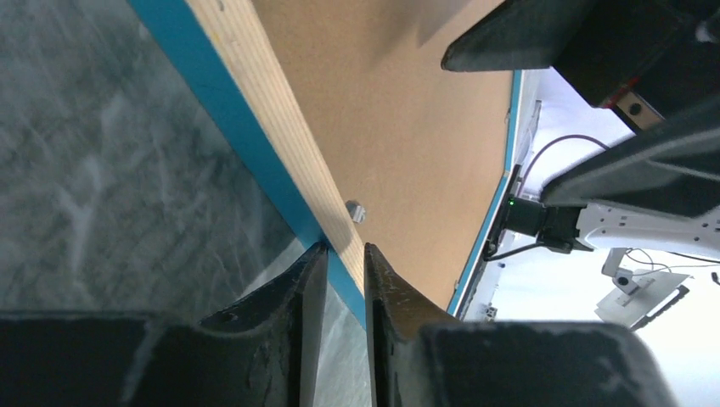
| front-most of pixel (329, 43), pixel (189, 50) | pixel (189, 50) |
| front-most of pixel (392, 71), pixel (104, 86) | pixel (104, 86) |
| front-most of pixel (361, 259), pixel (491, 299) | pixel (361, 259) |
